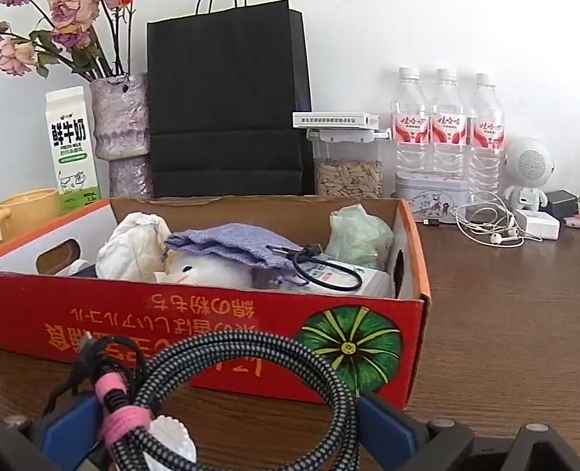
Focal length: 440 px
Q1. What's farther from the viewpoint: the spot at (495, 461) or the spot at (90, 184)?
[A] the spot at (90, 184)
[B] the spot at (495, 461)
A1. [A] the spot at (90, 184)

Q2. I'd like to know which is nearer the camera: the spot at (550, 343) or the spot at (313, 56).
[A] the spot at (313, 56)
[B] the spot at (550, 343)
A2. [B] the spot at (550, 343)

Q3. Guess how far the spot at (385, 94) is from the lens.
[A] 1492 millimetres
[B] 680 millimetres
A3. [B] 680 millimetres

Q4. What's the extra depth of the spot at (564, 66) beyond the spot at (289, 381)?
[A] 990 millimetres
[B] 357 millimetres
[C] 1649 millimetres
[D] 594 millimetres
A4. [B] 357 millimetres

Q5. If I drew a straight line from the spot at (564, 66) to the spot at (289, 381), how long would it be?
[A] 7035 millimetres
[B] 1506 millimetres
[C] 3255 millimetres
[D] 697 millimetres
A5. [D] 697 millimetres

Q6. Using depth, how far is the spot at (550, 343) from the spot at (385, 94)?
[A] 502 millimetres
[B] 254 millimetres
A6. [A] 502 millimetres

